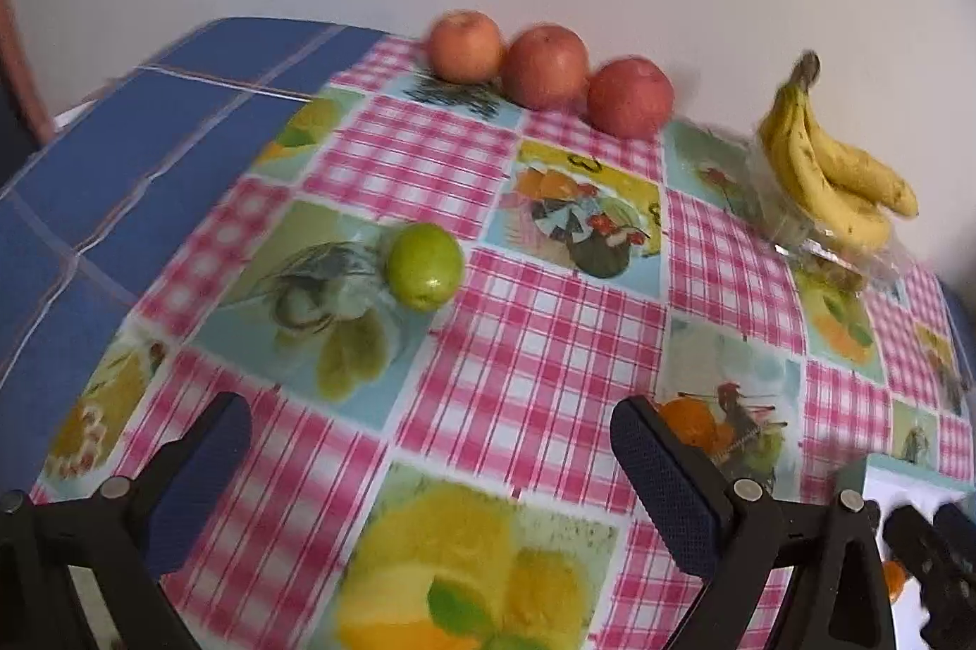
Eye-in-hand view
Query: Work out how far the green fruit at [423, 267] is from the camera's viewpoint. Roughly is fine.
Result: 21 cm
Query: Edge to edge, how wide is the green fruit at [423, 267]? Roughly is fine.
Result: 4 cm
